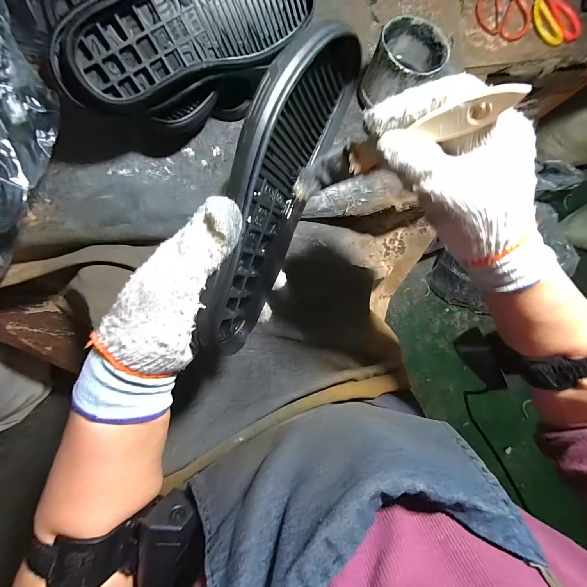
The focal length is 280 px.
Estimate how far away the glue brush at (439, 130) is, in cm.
20.8
